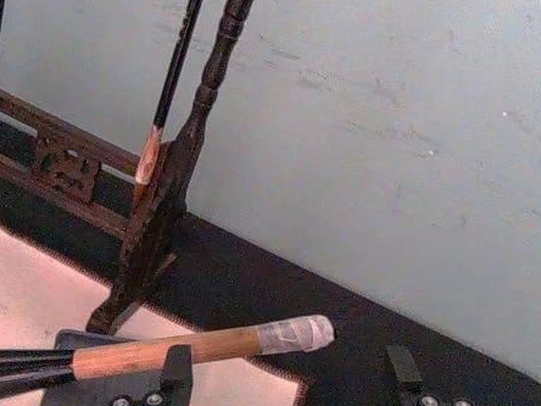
How far back from the lens is the surface at (384,199)?
Answer: 44.3 cm
What's the camera depth reading for the surface at (446,120)?
Answer: 40.4 cm
How far away does the surface at (402,42) sit from the point where this was shot?
Answer: 39.4 cm
I want to know how far the surface at (254,165) is from the camera.
Answer: 46.7 cm
depth from camera for the surface at (500,59)
Answer: 37.8 cm
Need depth of the surface at (104,28) from the camera.
Answer: 46.0 cm
Where along the depth axis is the surface at (179,10), counting from the camera?
Answer: 43.4 cm
